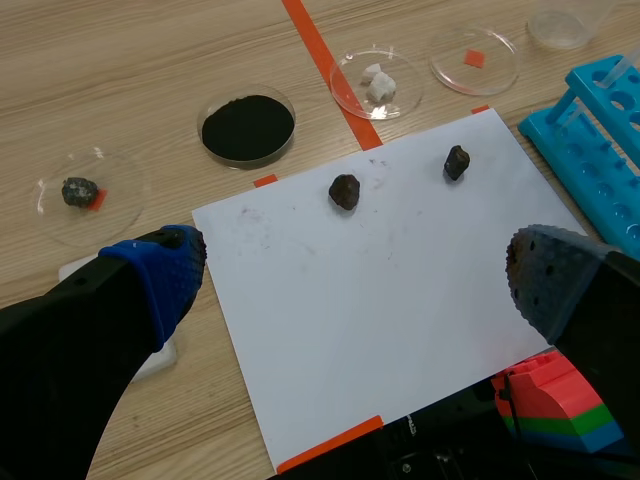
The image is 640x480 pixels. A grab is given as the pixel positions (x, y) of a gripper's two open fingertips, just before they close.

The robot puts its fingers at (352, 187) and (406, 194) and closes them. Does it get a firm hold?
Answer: No

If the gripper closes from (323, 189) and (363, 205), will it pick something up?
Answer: Yes

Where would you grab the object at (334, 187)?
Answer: [[316, 192], [371, 199]]

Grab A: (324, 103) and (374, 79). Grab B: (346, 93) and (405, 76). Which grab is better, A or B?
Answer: B

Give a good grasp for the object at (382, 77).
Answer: [[349, 98], [402, 74]]

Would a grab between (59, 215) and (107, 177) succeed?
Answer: Yes

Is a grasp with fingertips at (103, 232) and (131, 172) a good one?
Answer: No

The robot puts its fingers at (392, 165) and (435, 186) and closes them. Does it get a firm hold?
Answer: No

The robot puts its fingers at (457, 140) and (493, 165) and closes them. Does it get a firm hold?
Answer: No

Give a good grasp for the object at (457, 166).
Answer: [[432, 158], [475, 178]]

